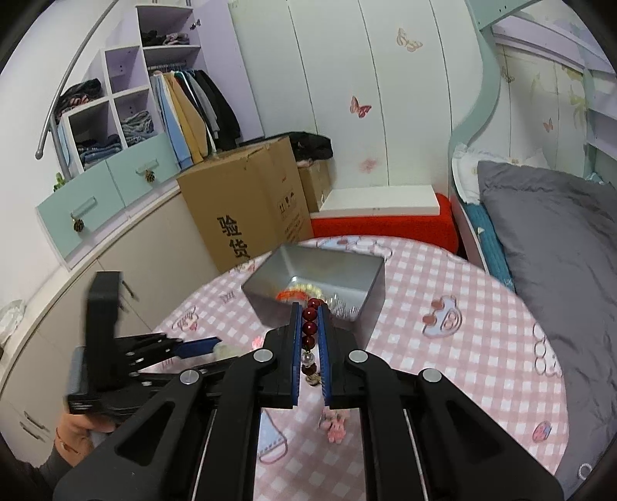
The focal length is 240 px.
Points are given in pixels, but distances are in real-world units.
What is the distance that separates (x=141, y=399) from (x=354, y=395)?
147 mm

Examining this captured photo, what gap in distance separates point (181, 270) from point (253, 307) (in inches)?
35.07

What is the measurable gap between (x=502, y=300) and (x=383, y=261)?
6.98 inches

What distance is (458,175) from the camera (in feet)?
3.300

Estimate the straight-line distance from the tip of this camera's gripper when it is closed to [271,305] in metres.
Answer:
0.128

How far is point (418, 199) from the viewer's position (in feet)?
3.666

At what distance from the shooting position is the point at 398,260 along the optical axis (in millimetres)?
334

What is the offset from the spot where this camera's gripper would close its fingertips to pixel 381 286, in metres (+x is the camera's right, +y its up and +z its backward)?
(0.080, -0.003, -0.124)

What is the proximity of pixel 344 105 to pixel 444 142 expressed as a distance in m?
0.595

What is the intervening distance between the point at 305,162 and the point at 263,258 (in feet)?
2.785

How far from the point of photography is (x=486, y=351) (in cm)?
18.5

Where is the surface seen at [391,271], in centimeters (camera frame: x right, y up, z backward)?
(11.9, -2.8, -32.2)

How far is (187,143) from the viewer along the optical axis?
98.5 centimetres

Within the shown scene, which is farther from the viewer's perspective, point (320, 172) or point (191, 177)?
point (320, 172)

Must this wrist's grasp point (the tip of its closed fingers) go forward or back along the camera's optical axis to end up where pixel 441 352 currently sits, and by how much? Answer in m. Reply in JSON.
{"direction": "forward", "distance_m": 0.076}

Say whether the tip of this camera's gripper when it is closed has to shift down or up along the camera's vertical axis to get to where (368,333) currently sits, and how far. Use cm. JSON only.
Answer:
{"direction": "down", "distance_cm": 4.9}

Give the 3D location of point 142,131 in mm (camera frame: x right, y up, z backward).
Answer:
(-807, 583, -850)

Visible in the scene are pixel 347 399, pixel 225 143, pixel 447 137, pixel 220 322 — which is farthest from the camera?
pixel 225 143

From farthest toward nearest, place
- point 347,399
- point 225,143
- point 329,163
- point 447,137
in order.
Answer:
point 329,163 > point 225,143 > point 447,137 > point 347,399

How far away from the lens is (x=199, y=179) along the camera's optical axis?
0.860 meters

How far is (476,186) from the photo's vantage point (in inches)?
35.78

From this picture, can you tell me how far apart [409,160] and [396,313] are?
3.997ft

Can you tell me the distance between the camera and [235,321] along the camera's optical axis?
0.313 meters

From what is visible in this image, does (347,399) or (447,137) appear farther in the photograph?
(447,137)

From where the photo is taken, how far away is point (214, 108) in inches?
43.50

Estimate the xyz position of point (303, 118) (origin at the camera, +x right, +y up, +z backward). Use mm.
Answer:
(-22, 777, -1255)

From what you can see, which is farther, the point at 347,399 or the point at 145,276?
the point at 145,276
